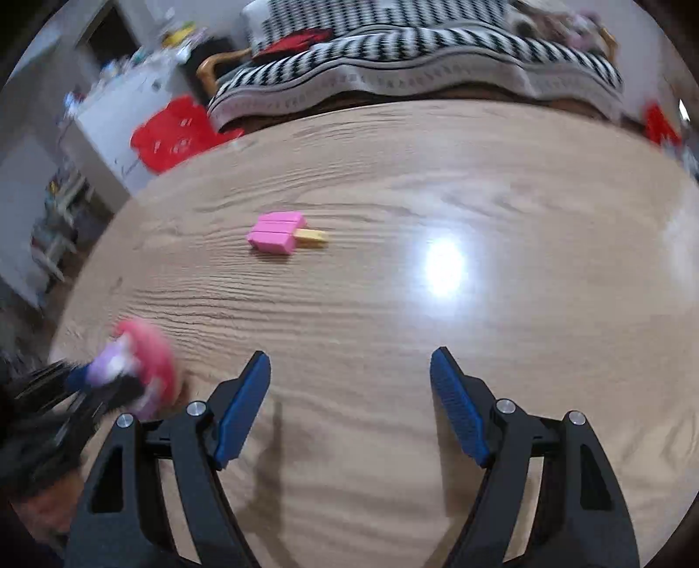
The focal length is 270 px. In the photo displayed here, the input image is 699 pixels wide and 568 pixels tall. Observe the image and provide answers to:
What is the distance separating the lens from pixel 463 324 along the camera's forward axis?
124 millimetres

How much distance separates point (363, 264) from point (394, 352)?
5.8 cm

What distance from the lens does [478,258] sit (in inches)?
5.56

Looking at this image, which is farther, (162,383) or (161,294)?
(161,294)

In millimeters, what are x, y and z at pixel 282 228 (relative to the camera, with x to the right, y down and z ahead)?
(-49, -41, 186)

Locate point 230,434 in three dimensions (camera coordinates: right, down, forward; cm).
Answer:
(-3.8, 4.6, 6.9)

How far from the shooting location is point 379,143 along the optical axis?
0.23 m

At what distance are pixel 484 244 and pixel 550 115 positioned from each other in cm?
25.7

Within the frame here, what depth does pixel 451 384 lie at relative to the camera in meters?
0.09

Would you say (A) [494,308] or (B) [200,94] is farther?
(B) [200,94]

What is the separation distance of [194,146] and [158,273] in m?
0.92

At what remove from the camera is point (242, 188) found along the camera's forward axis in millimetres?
256

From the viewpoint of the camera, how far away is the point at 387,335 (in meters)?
0.13

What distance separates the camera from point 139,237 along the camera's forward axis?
0.29m

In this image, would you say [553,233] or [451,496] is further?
[553,233]

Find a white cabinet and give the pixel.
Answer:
(114, 127)

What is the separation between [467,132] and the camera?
0.21 m

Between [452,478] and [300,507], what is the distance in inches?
2.82
